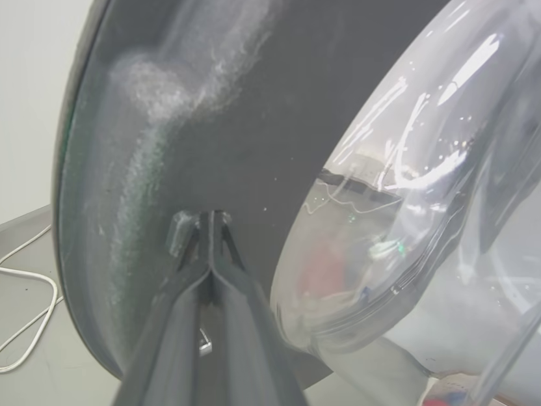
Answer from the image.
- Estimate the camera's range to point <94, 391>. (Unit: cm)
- Close to 52.2 cm.
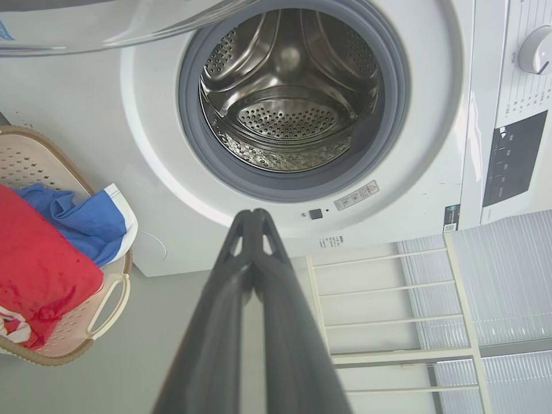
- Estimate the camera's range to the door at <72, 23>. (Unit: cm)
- Close to 34.7 cm.
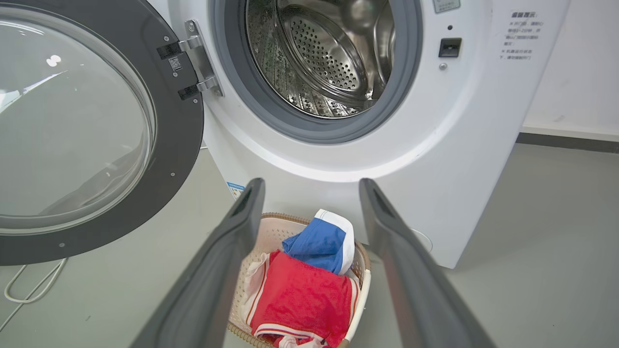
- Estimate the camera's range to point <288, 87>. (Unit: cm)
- Close to 61.5 cm.
